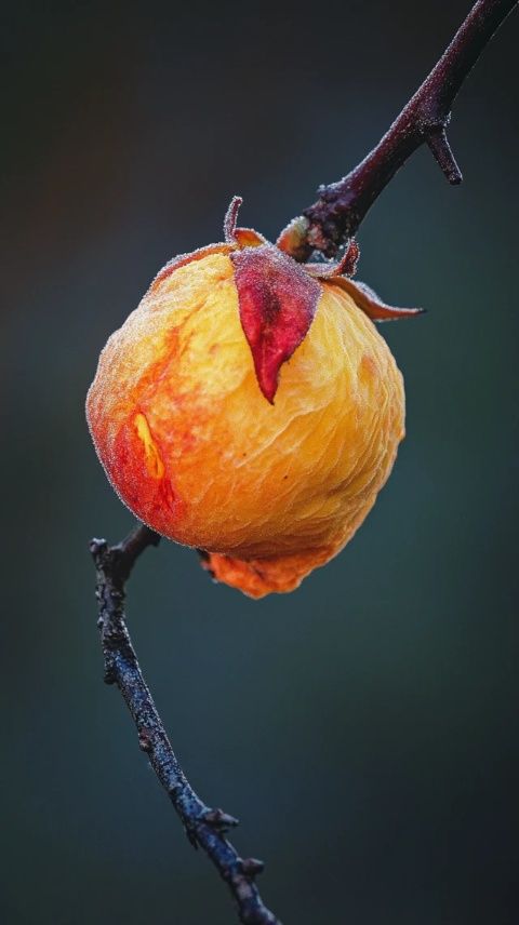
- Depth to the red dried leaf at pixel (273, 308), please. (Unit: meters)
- It's about 0.211 m away.
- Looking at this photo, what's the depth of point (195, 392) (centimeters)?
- The camera is 21.4 cm from point (195, 392).
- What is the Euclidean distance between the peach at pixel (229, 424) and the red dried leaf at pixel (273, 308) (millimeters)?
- 19 mm or so.
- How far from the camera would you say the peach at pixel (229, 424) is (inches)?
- Somewhere near 8.4 in.
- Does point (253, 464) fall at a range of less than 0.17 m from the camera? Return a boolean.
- False
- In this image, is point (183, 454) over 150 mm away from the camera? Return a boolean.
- True
